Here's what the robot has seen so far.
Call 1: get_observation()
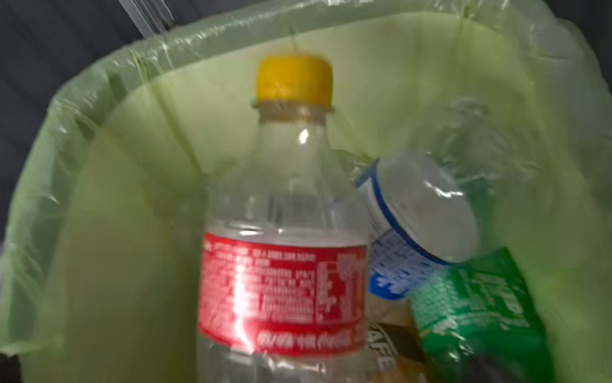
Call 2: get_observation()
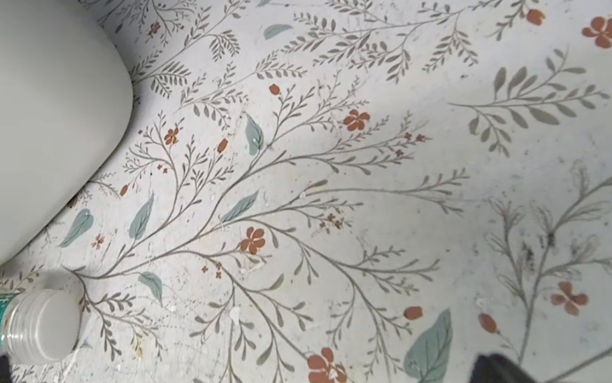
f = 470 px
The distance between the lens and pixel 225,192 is 11.8 inches.
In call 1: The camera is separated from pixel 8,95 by 23.6 inches.
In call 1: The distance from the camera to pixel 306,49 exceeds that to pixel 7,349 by 2.7 inches.
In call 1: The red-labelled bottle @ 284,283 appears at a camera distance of 6.7 inches.
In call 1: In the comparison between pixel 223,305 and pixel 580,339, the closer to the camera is pixel 223,305.
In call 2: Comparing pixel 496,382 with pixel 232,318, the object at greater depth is pixel 232,318.
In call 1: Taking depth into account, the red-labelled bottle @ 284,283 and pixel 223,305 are 1.0 inches apart.
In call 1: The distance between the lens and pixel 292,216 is 6.9 inches.
